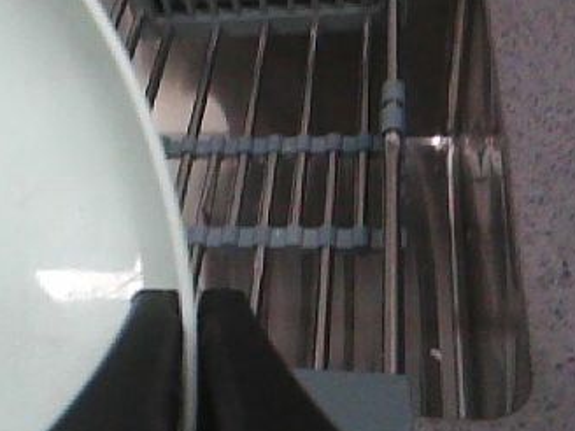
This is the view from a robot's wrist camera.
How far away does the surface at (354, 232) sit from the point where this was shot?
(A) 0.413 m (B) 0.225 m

(A) 0.413 m

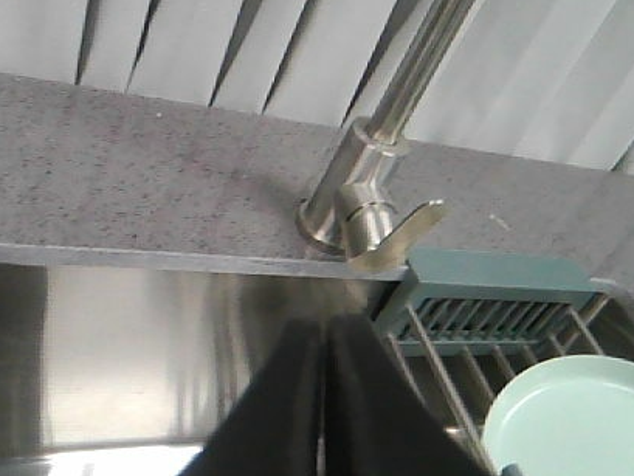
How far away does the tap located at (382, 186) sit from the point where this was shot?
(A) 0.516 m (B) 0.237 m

(A) 0.516 m

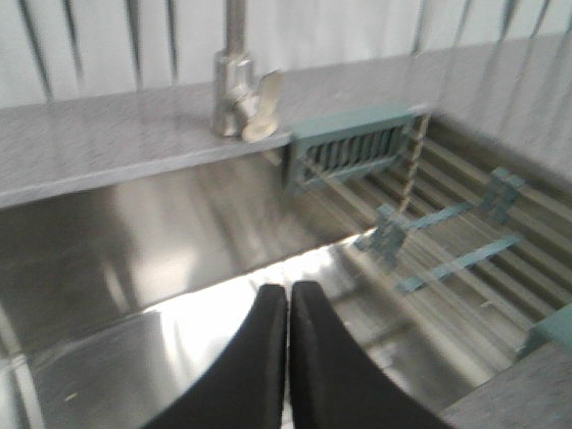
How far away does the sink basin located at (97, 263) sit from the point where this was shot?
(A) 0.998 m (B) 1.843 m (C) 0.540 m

(C) 0.540 m

